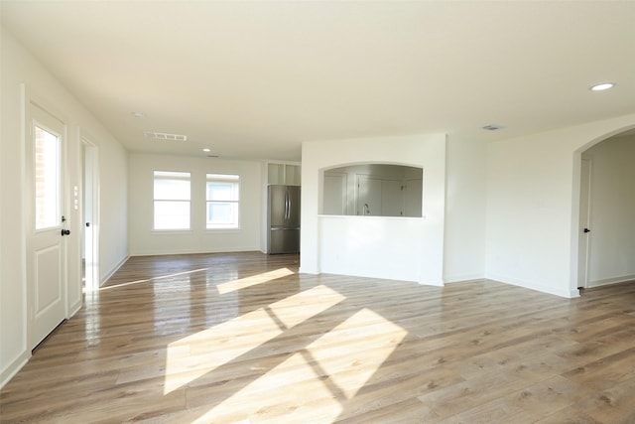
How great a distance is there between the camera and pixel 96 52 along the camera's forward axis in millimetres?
2490

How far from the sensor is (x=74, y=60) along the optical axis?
8.68ft

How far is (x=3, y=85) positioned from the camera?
2207 millimetres

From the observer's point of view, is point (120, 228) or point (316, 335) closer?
point (316, 335)

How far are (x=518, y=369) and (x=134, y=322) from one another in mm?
3739

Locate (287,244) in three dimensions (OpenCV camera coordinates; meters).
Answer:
(-0.82, 0.88, 8.44)

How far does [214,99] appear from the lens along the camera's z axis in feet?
11.8

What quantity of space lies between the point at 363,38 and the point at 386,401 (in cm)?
251

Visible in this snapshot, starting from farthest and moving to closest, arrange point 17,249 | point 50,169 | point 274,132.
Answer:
point 274,132
point 50,169
point 17,249

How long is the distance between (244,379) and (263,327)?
1009mm

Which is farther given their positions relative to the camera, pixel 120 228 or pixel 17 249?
pixel 120 228

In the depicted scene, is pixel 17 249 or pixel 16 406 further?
pixel 17 249

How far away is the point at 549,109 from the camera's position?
12.3ft

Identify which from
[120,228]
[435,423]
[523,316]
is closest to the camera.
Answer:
[435,423]

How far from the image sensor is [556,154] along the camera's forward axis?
4.78 meters

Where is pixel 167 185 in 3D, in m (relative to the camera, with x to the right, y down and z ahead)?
(-3.87, -0.69, 8.05)

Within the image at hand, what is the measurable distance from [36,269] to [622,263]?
841 cm

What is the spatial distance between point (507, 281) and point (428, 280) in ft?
4.80

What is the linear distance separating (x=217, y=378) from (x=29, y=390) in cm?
124

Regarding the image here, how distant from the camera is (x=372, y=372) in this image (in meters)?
2.46

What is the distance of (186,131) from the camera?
526 centimetres

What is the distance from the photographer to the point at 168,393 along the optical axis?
2.14 meters

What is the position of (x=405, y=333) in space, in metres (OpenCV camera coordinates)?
(0.91, 1.25, 3.23)
